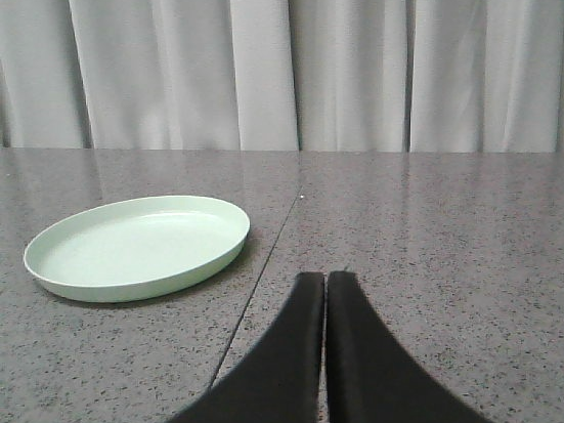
Operator: How far is the fingertip position from the plate?
Robot: 0.381 metres
